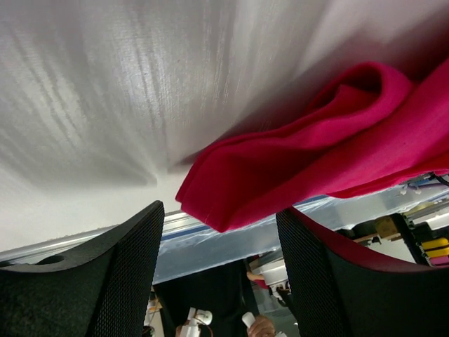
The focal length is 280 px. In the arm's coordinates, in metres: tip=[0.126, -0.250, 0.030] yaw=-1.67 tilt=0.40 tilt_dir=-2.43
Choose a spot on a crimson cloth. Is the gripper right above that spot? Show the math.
Crimson cloth: at (373, 131)
Where the gripper would land: (207, 168)
Error right in the picture ≈ 0.060 m
Error up in the picture ≈ 0.056 m
Picture right, in the arm's axes = (cos(yaw), sin(yaw)) = (cos(-1.67), sin(-1.67)) = (-0.099, -0.995)
Picture up, in the arm's axes = (-sin(yaw), cos(yaw)) = (0.995, -0.099)
Move = error right × picture right + error up × picture up = 0.060 × (-0.099, -0.995) + 0.056 × (0.995, -0.099) = (0.050, -0.065) m
Goal = tip + move = (0.126, -0.250) + (0.050, -0.065) = (0.176, -0.315) m
Distance to move = √(0.050² + (-0.065)²) = 0.082 m
Lined up (within 0.02 m)? 0.082 ≥ 0.02, so no
